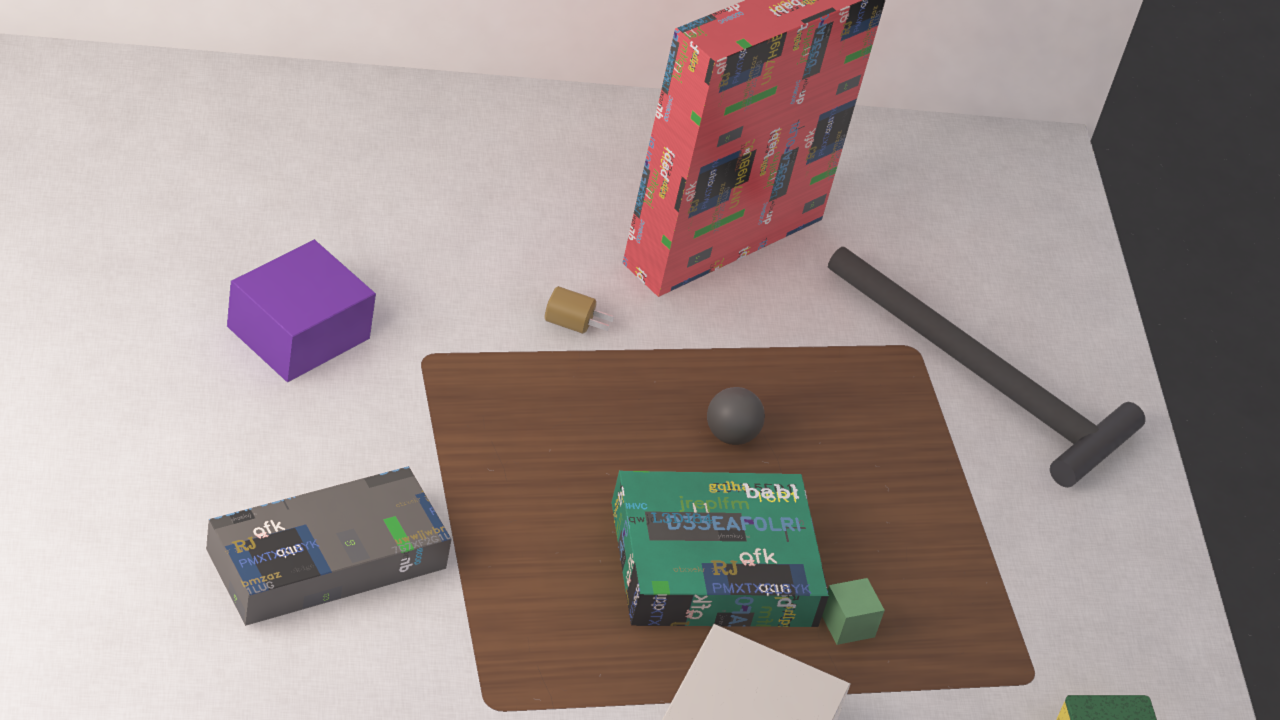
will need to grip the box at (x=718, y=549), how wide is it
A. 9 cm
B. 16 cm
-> B
